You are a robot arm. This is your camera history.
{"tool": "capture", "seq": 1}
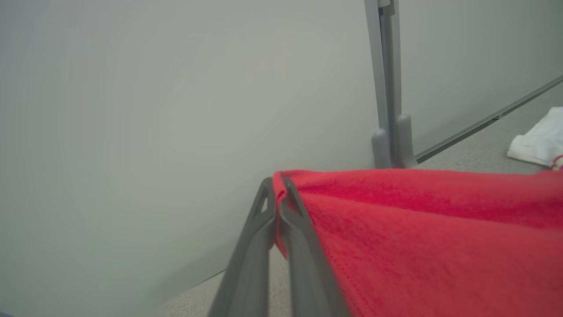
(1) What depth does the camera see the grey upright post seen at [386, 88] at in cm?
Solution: Around 46.1 centimetres
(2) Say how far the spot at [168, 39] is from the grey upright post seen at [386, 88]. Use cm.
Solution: Around 41.7 centimetres
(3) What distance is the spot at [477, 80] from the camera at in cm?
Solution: Around 54.2 centimetres
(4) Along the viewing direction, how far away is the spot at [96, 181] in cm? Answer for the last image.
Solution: Around 34.6 centimetres
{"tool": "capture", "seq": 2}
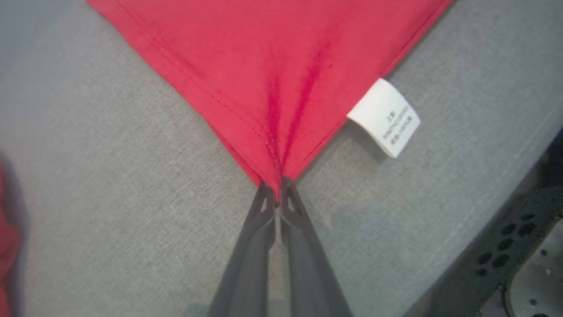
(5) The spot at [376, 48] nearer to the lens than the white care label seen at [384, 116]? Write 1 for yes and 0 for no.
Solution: 0
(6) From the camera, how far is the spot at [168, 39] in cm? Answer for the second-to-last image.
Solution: Around 29.1 centimetres
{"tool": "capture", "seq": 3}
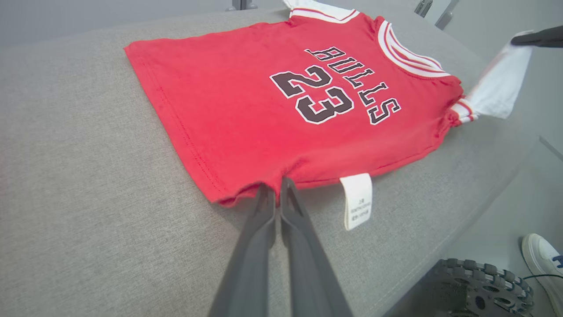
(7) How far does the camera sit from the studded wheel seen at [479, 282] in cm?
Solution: Around 37.6 centimetres
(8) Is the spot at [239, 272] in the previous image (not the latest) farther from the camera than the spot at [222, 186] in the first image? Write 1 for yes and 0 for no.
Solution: 0
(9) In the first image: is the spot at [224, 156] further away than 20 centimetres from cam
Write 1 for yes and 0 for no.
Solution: 1
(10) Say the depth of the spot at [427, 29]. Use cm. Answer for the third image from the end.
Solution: Around 42.3 centimetres
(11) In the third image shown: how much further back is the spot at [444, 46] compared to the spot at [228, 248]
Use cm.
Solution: Around 30.4 centimetres
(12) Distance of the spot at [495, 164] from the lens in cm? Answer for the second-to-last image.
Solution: Around 10.9 centimetres
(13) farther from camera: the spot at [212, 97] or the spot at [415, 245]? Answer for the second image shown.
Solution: The spot at [212, 97]
